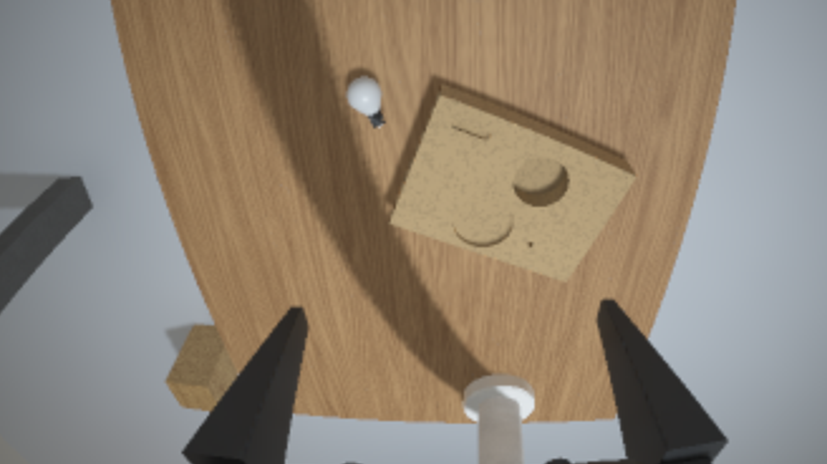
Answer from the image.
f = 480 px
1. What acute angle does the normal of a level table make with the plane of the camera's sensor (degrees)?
54
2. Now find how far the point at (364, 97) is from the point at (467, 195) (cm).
11
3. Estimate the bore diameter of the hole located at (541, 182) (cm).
5
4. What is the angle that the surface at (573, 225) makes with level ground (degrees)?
0
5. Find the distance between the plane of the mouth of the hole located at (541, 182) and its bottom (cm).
2
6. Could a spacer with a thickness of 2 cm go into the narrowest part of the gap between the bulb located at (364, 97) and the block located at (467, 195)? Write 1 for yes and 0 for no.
1
